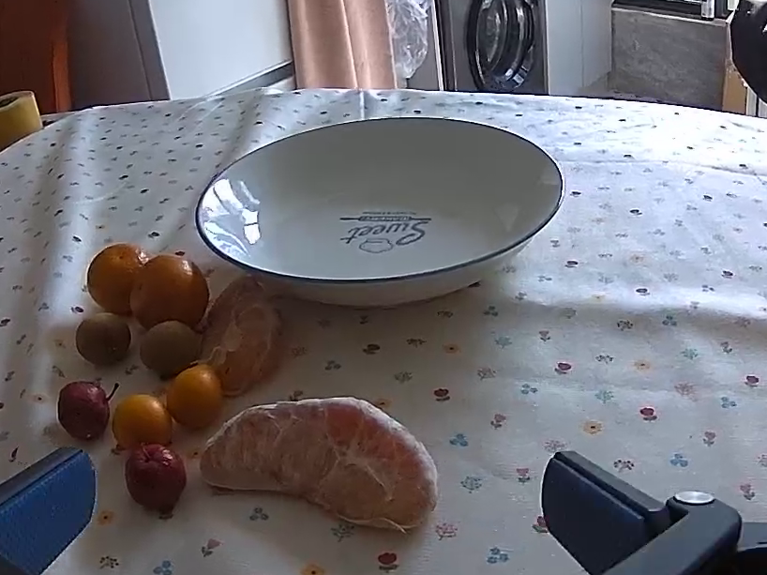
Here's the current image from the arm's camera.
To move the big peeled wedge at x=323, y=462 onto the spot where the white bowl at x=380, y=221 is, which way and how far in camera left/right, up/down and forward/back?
right by 0.037 m / up by 0.105 m / forward by 0.170 m
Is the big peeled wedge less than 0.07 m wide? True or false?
true
